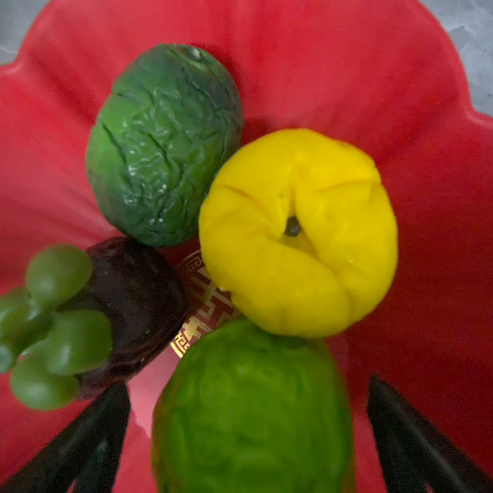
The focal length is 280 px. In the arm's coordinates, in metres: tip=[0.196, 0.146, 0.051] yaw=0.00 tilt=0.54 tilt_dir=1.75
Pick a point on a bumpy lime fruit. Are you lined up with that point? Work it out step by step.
Bumpy lime fruit: at (252, 418)
Going straight down, the gripper lands at: (242, 396)
Gap right in the image ≈ 0.004 m
Gap up in the image ≈ 0.004 m
Image right, in the arm's axes = (cos(yaw), sin(yaw)) = (cos(0.00), sin(0.00)) = (1.000, 0.000)
Image up, in the arm's axes = (-sin(yaw), cos(yaw)) = (0.000, 1.000)
Move = gap right × image right + gap up × image up = 0.004 × (1.000, 0.000) + 0.004 × (0.000, 1.000) = (0.004, 0.004) m
Target = tip + move = (0.196, 0.146) + (0.004, 0.004) = (0.200, 0.150) m
Length of the move = √(0.004² + 0.004²) = 0.006 m
Lined up (within 0.02 m)? 0.006 < 0.02, so yes
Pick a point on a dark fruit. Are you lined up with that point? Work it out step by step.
Dark fruit: at (133, 307)
Going straight down, the gripper lands at: (242, 396)
Gap right in the image ≈ -0.038 m
Gap up in the image ≈ 0.028 m
Image right, in the arm's axes = (cos(yaw), sin(yaw)) = (cos(0.00), sin(0.00)) = (1.000, 0.000)
Image up, in the arm's axes = (-sin(yaw), cos(yaw)) = (0.000, 1.000)
Move = gap right × image right + gap up × image up = -0.038 × (1.000, 0.000) + 0.028 × (0.000, 1.000) = (-0.038, 0.028) m
Target = tip + move = (0.196, 0.146) + (-0.038, 0.028) = (0.158, 0.174) m
Length of the move = √((-0.038)² + 0.028²) = 0.047 m
Lined up (within 0.02 m)? 0.047 ≥ 0.02, so no
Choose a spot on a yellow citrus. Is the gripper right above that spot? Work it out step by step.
Yellow citrus: at (300, 230)
Going straight down, the gripper lands at: (242, 396)
Gap right in the image ≈ 0.018 m
Gap up in the image ≈ 0.052 m
Image right, in the arm's axes = (cos(yaw), sin(yaw)) = (cos(0.00), sin(0.00)) = (1.000, 0.000)
Image up, in the arm's axes = (-sin(yaw), cos(yaw)) = (0.000, 1.000)
Move = gap right × image right + gap up × image up = 0.018 × (1.000, 0.000) + 0.052 × (0.000, 1.000) = (0.018, 0.052) m
Target = tip + move = (0.196, 0.146) + (0.018, 0.052) = (0.214, 0.198) m
Length of the move = √(0.018² + 0.052²) = 0.055 m
Lined up (within 0.02 m)? 0.055 ≥ 0.02, so no
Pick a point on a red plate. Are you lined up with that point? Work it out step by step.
Red plate: at (474, 256)
Going straight down, the gripper lands at: (242, 396)
Gap right in the image ≈ 0.085 m
Gap up in the image ≈ 0.045 m
Image right, in the arm's axes = (cos(yaw), sin(yaw)) = (cos(0.00), sin(0.00)) = (1.000, 0.000)
Image up, in the arm's axes = (-sin(yaw), cos(yaw)) = (0.000, 1.000)
Move = gap right × image right + gap up × image up = 0.085 × (1.000, 0.000) + 0.045 × (0.000, 1.000) = (0.085, 0.045) m
Target = tip + move = (0.196, 0.146) + (0.085, 0.045) = (0.281, 0.191) m
Length of the move = √(0.085² + 0.045²) = 0.096 m
Lined up (within 0.02 m)? 0.096 ≥ 0.02, so no
